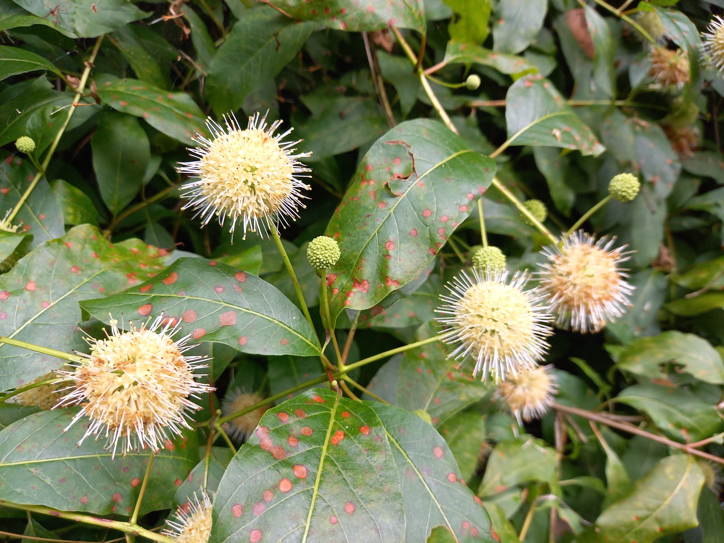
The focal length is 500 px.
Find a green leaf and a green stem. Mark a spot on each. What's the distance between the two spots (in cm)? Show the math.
Green leaf: pixel (216, 308), depth ≈ 12.5 cm
Green stem: pixel (291, 274), depth ≈ 13.0 cm
Offset across the image ≈ 2.0 cm
Depth offset = 13.0 - 12.5 = 0.5 cm
Distance = sqrt(offset across the image^2 + depth offset^2) = sqrt(2.0^2 + 0.5^2) = 2.1 cm
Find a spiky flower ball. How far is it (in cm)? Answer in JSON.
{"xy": [136, 385], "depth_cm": 11.5}
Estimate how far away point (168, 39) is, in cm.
17.4
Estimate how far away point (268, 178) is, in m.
0.130
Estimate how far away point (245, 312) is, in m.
0.127
